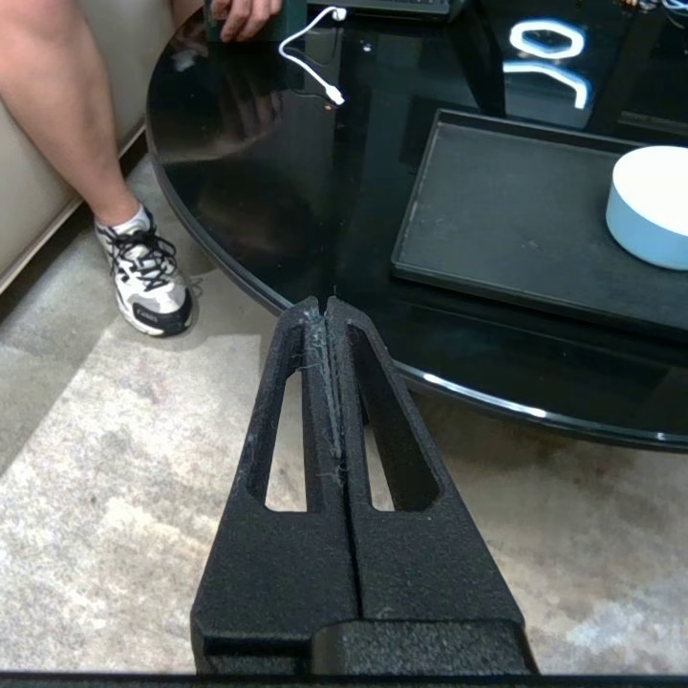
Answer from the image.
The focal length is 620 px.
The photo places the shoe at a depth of 988 mm.
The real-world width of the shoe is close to 103 mm.
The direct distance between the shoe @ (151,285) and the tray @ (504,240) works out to 598 mm.
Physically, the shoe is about 195 mm in length.
